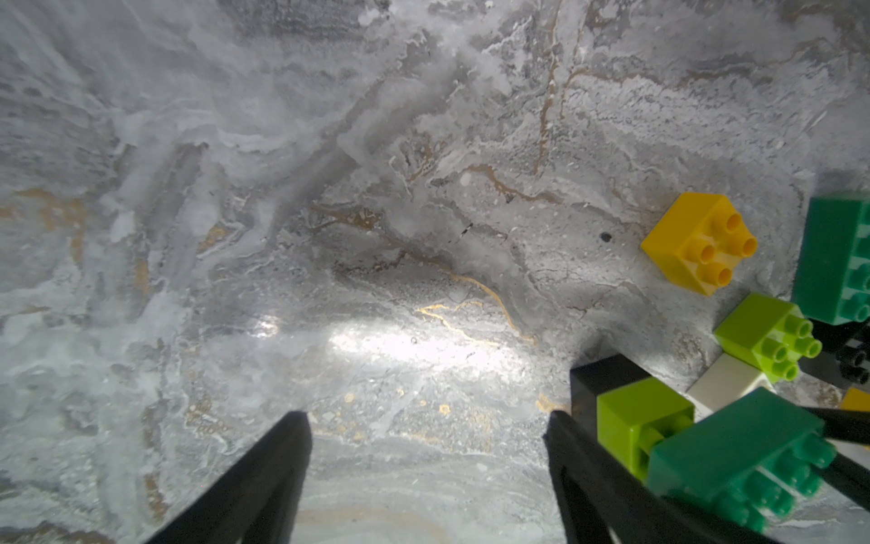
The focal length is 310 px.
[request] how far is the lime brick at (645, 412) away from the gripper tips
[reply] 9.6 centimeters.
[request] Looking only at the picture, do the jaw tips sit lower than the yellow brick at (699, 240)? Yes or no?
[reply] Yes.
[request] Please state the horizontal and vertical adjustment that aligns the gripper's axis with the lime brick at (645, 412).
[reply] Right 9.0 centimeters, then down 2.3 centimeters.
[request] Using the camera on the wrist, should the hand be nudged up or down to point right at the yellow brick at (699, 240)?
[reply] Up.
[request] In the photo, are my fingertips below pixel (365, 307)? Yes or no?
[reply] Yes.
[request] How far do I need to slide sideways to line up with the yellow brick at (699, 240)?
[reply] Right 11.7 centimeters.
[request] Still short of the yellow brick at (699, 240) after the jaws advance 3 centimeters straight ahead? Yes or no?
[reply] Yes.
